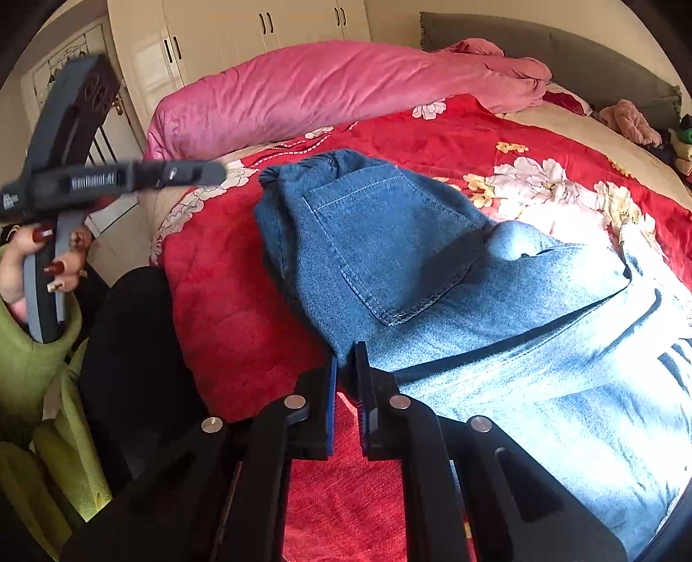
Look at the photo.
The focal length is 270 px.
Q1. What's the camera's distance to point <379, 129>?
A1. 39.6 cm

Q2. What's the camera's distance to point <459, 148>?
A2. 30.6 cm

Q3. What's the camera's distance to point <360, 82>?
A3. 43.0 cm

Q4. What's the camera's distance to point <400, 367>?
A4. 12.2 cm

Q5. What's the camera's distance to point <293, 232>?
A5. 16.0 cm

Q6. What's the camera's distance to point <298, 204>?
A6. 16.7 cm

